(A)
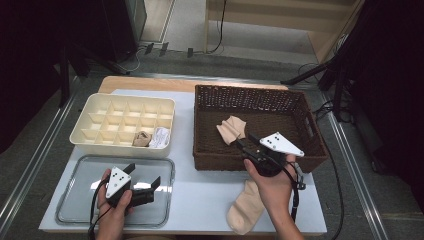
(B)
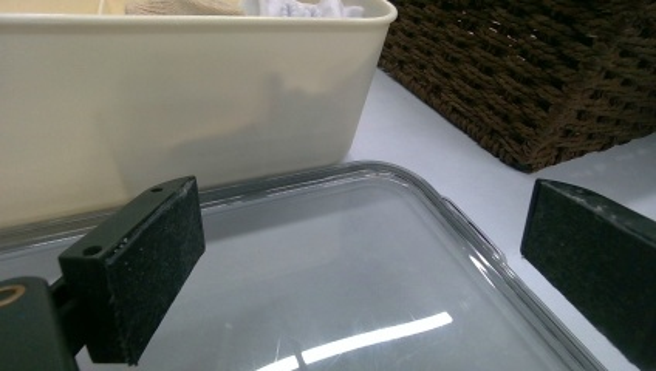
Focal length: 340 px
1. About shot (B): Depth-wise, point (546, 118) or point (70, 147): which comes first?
Point (70, 147).
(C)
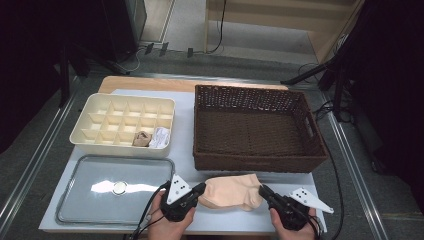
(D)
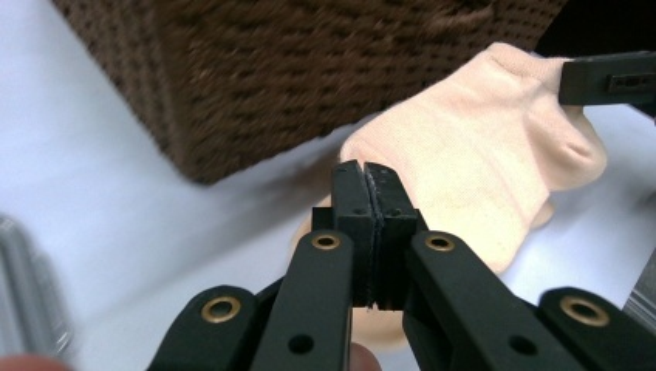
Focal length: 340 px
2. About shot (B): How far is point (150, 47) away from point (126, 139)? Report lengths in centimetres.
3.5 cm.
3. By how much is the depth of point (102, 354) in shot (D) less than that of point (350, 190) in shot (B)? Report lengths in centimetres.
4.8 cm.
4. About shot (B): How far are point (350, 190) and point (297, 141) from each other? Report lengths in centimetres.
3.6 cm.
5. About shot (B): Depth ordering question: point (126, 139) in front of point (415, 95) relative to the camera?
Yes.
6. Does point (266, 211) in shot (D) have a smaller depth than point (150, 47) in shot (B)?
No.
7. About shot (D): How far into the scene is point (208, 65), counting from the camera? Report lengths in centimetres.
12.5 cm.
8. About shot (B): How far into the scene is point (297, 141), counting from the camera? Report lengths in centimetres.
15.2 cm.
